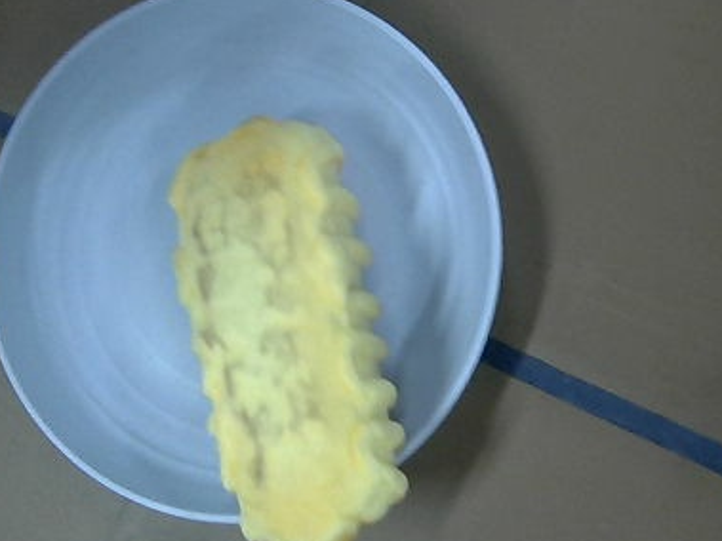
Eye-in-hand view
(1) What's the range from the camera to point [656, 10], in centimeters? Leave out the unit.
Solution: 31.6
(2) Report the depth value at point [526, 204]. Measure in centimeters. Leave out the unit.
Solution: 32.5
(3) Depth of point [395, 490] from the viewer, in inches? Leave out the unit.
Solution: 10.9
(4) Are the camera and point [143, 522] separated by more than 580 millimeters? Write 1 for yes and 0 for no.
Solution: 0
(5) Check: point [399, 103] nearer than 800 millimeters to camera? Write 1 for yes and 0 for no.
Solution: 1
